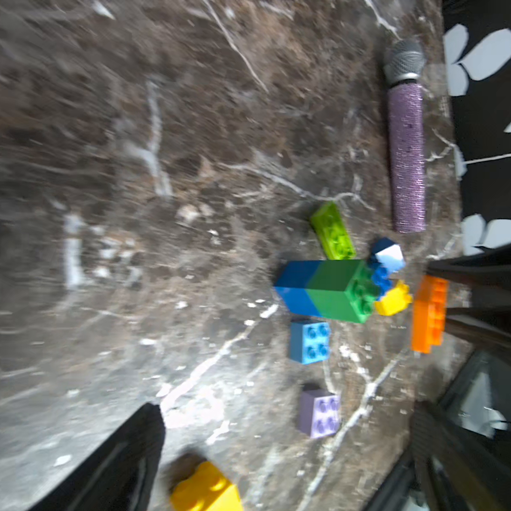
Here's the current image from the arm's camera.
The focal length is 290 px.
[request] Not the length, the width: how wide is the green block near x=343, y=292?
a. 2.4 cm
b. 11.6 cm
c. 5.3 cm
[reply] c
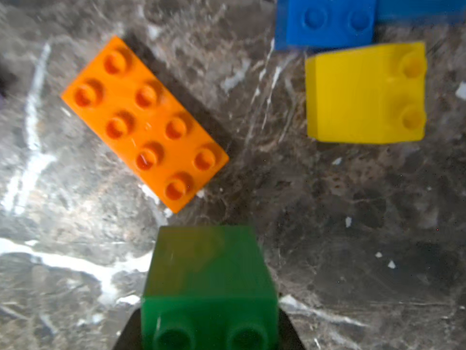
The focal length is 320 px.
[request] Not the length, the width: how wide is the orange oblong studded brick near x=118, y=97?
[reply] 3.1 cm
